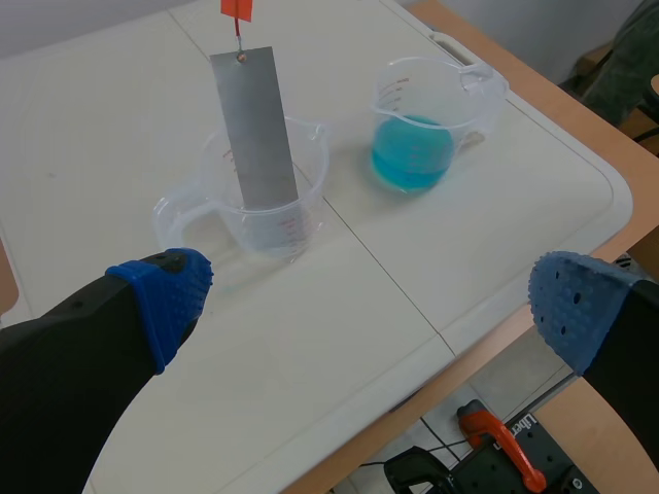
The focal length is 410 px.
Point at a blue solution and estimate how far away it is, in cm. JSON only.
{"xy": [413, 154], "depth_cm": 34.7}
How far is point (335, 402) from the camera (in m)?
0.287
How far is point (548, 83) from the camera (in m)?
0.813
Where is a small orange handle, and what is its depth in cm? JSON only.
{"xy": [477, 424], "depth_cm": 49.0}
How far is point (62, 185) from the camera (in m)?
0.371
